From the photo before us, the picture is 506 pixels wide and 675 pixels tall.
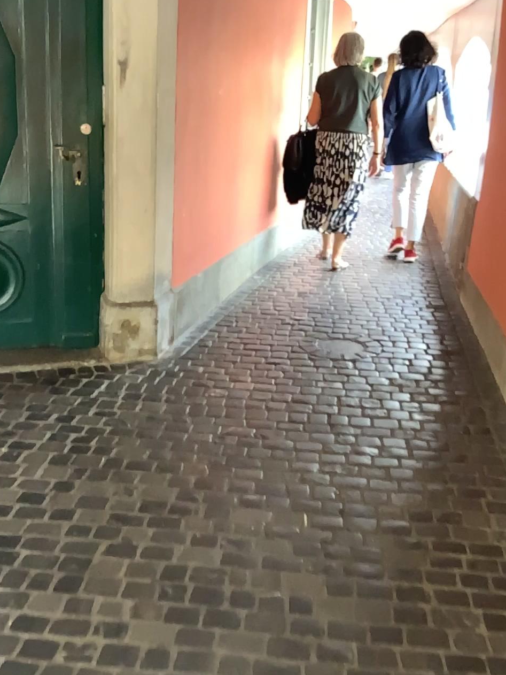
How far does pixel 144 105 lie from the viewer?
398 centimetres

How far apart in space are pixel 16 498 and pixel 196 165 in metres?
2.14

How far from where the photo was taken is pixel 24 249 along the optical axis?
4090 mm

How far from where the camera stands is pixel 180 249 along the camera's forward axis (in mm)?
4405

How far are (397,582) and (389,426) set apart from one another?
1.14 meters

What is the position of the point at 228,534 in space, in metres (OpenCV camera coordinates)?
(-0.08, 0.63, 2.76)

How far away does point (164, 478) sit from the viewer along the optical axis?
3118 mm

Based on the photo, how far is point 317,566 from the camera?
2596 mm

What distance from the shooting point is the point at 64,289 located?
4.20 meters

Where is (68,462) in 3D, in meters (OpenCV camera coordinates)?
(-0.68, 0.46, 3.20)

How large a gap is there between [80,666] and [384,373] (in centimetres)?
236

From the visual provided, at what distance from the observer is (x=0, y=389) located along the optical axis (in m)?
3.85

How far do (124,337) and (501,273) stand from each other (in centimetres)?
186

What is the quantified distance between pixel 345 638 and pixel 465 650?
316mm

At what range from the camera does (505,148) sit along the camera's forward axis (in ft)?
13.8

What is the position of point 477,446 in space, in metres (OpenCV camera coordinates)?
(0.90, 0.44, 3.44)

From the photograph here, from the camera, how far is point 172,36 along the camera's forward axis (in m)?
3.93

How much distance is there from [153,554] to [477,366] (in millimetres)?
2259
